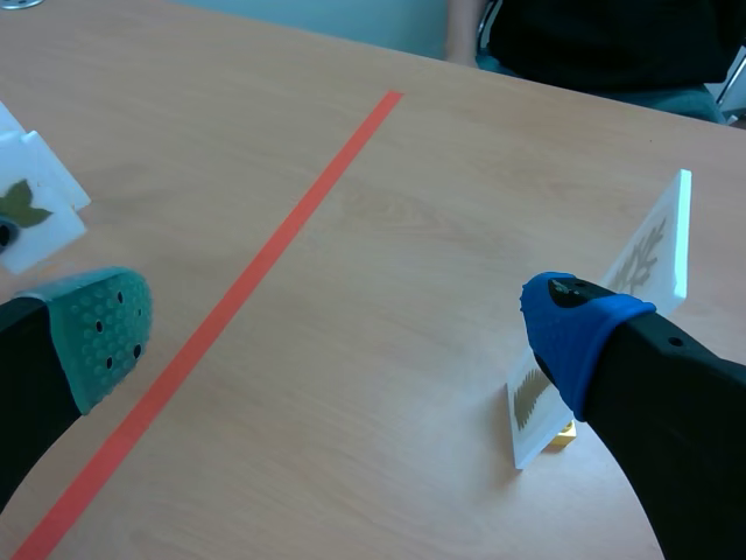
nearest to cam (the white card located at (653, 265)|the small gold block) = white card
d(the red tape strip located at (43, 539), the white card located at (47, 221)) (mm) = 221
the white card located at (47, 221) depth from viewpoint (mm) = 343
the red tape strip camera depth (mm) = 289
